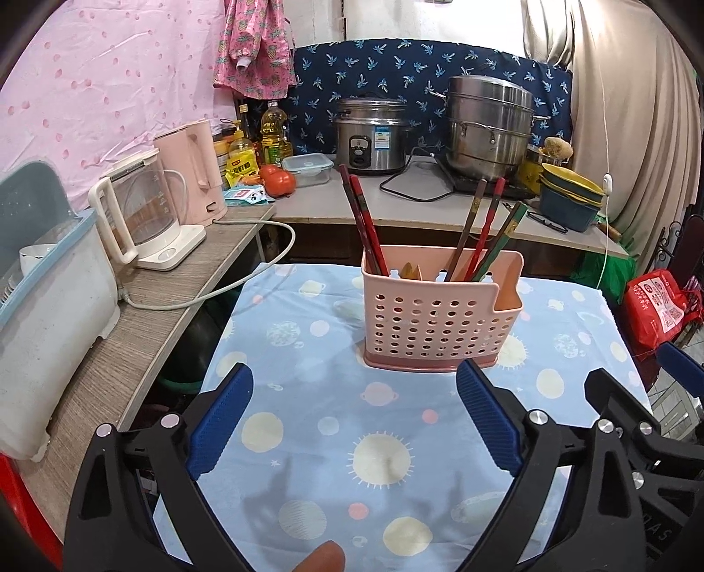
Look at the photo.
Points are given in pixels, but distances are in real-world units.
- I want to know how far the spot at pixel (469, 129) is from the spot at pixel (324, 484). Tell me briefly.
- Estimated: 84.1 centimetres.
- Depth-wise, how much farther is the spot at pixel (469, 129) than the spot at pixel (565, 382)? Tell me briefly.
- Roughly 33.9 centimetres.
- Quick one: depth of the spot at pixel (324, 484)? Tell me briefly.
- Roughly 22.5 centimetres from the viewpoint.
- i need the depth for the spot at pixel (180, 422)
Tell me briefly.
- Estimated at 6.4 centimetres.
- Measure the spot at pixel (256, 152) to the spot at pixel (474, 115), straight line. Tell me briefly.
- Looks like 76.1 centimetres.
